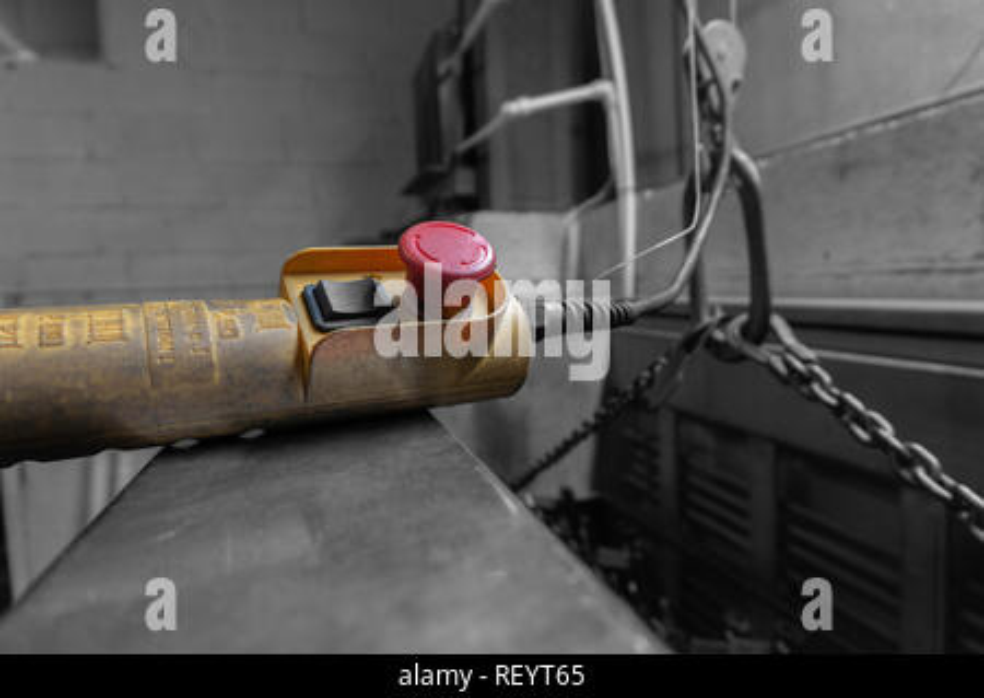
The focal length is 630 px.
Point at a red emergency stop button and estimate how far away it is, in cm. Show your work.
Location: (444, 254)
Edge pixels: (399, 248), (495, 257)
Size in pixels = sqrt((495 - 399)**2 + (257 - 248)**2) = 96 px
Actual size ~ 4.0 cm
Depth = focal length * actual size / size in pixels = 630 * 4.0 / 96 = 26.2 cm
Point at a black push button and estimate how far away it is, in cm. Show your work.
Location: (346, 303)
Edge pixels: (305, 305), (392, 300)
Size in pixels = sqrt((392 - 305)**2 + (305 - 300)**2) = 87 px
Actual size ~ 3.6 cm
Depth = focal length * actual size / size in pixels = 630 * 3.6 / 87 = 26.1 cm
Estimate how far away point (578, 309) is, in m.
0.308
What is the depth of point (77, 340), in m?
0.238
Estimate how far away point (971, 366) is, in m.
0.347
